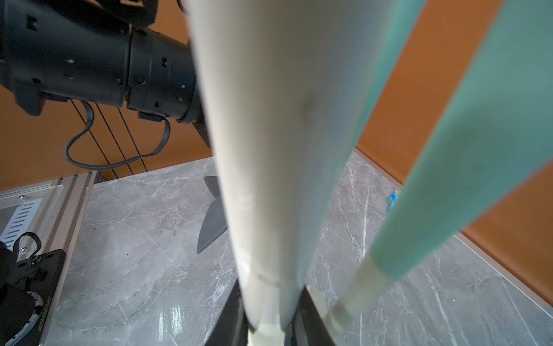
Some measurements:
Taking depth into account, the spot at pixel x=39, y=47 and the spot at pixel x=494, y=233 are 66 cm apart.
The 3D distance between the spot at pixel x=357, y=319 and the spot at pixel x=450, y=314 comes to 15 cm.
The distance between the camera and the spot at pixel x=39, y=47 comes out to 10 cm.
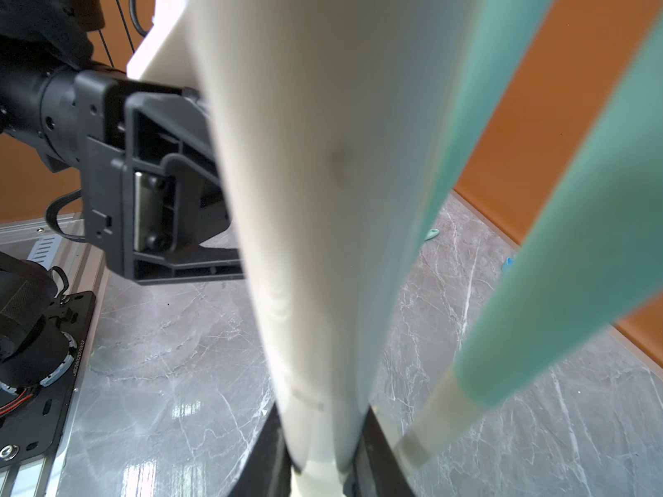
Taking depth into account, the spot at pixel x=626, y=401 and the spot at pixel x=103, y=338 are 67 cm apart.
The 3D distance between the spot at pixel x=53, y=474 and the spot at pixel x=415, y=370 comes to 40 cm.
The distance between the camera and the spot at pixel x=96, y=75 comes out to 8 cm.
